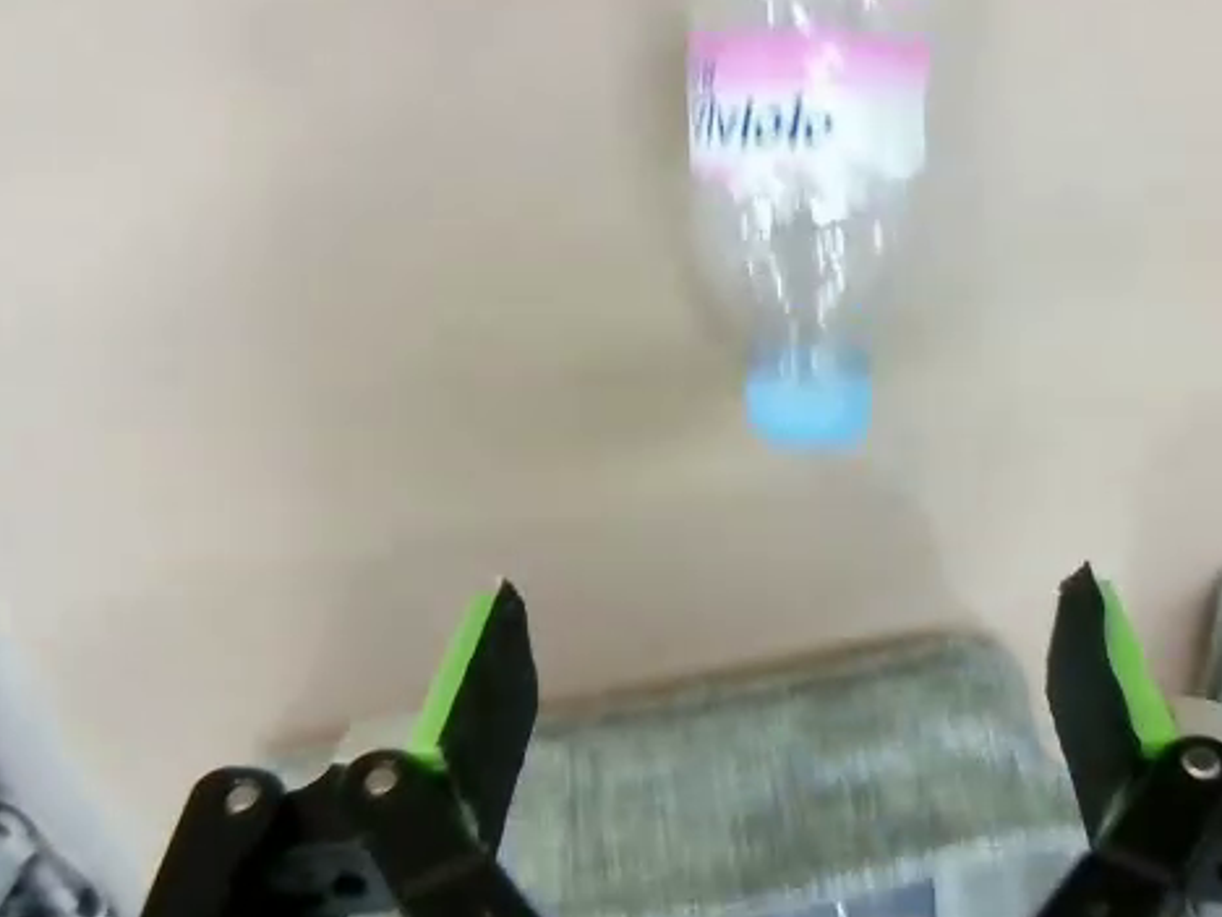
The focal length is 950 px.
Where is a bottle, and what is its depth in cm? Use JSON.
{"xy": [810, 56], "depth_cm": 18.8}
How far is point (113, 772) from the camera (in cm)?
28.6
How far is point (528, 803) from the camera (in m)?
0.252
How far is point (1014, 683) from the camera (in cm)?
28.1
